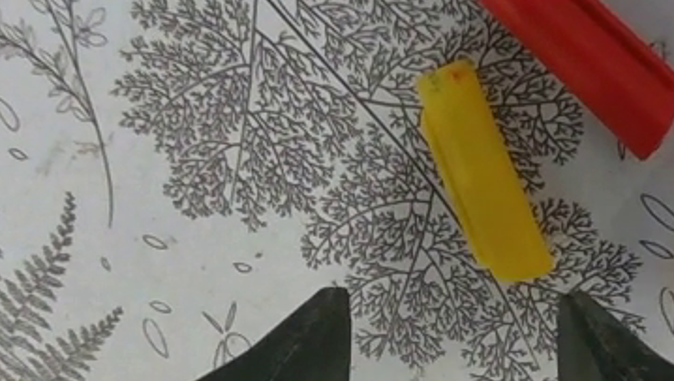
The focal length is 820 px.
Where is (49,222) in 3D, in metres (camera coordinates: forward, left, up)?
(0.197, 0.064, -0.007)

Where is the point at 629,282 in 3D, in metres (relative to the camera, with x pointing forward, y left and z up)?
(0.150, -0.056, -0.018)

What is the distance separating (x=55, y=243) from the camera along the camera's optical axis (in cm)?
19.8

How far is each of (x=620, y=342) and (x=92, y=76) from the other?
0.12 meters

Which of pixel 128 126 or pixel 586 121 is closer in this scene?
pixel 586 121

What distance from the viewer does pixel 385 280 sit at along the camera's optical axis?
0.555 ft

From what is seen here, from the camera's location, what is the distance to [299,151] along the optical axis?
0.17 metres

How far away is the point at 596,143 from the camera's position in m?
0.15

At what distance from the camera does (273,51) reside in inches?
6.50

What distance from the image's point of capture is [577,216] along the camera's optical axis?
151 millimetres

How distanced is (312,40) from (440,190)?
3.8 cm

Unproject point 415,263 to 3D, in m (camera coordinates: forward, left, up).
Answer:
(0.166, -0.016, -0.015)

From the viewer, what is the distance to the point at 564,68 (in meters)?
0.14

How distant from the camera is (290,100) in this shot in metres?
0.17

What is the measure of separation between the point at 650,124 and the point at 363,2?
0.06 m

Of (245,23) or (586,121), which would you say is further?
(245,23)

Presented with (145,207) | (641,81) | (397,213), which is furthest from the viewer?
(145,207)

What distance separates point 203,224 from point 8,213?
5.0 centimetres

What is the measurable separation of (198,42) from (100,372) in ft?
0.28

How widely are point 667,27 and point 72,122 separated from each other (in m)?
0.13

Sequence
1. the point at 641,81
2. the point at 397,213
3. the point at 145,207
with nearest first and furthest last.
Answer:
the point at 641,81, the point at 397,213, the point at 145,207

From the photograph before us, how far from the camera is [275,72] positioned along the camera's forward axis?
16.6cm

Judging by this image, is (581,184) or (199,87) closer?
(581,184)
